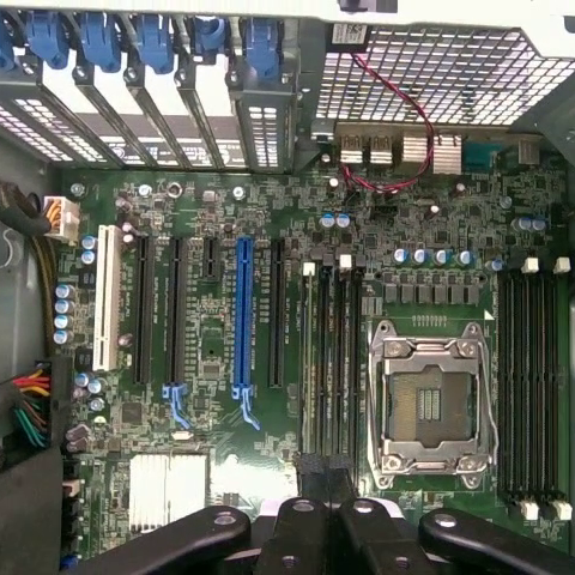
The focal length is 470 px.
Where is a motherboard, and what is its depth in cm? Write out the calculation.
Position in the image: (256, 320)
Edge pixels: (74, 358), (565, 351)
Size in pixels = √((565 − 74)² + (358 − 351)²) = 491 px
Real size ≈ 30.8 cm
Depth = focal length × real size ÷ size in pixels = 470 × 30.8 ÷ 491 = 29.5 cm
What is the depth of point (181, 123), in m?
0.229
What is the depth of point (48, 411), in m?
0.268
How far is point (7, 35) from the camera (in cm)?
17.9
